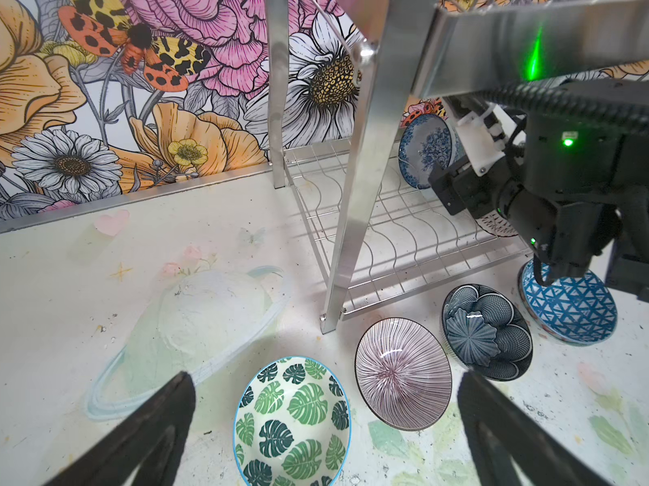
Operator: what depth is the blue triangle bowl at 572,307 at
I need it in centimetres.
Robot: The blue triangle bowl at 572,307 sits about 39.6 cm away.
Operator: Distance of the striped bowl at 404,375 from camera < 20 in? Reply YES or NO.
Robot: YES
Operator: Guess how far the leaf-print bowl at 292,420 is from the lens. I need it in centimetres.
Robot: 33.2 cm from the camera.
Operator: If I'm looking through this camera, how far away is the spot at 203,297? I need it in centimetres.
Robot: Its depth is about 40.5 cm.
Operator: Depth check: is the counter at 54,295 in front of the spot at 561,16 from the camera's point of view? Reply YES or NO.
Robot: NO
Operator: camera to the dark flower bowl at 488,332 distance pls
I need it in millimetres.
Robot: Roughly 385 mm.
